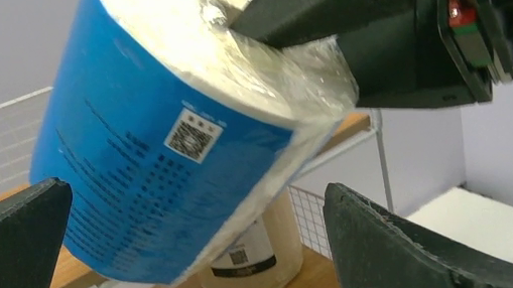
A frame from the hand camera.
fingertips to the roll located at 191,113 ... 3.2 centimetres.
